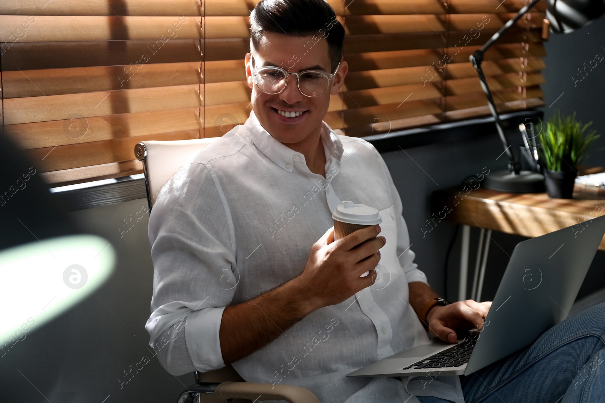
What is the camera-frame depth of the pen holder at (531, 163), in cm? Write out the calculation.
Opposite edges: (519, 146), (542, 173)
Real size across the line of sight ≈ 16.6 cm
Size in pixels = √((542 − 519)² + (173 − 146)²) = 35 px
Focal length ≈ 510 px
Depth = focal length × real size / size in pixels = 510 × 16.6 / 35 = 241.9 cm
